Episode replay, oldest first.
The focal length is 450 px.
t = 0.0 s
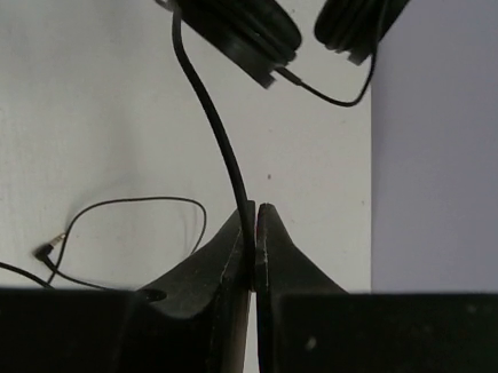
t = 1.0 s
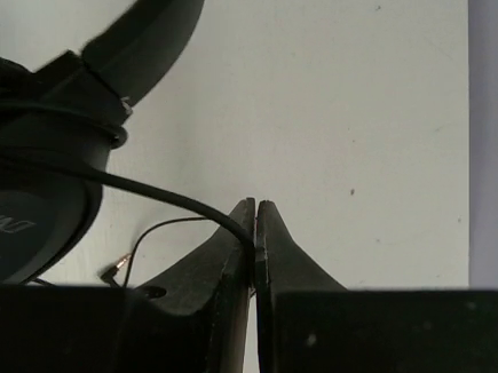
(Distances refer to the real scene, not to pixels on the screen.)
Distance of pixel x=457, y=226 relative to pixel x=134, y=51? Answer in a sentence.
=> It's about 59.0 cm.
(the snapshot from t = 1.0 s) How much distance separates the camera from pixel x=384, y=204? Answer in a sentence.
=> That's 51.9 cm.
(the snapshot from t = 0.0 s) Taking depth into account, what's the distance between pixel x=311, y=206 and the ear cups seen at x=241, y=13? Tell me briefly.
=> Just about 42.8 cm.
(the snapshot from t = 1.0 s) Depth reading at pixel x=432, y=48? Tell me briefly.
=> Roughly 53.5 cm.
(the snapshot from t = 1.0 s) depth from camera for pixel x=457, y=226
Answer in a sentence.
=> I'd estimate 59.7 cm.
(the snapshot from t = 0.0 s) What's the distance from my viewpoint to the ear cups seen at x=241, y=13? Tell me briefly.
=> Looks like 20.2 cm.
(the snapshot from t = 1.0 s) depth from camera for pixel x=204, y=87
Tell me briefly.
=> Approximately 38.8 cm.
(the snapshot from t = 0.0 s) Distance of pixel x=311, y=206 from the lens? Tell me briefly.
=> Somewhere near 60.7 cm.
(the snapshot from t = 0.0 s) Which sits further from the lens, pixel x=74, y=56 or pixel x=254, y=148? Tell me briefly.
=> Pixel x=254, y=148, I'd say.
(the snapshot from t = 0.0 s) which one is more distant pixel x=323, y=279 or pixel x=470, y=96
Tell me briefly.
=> Farther: pixel x=470, y=96
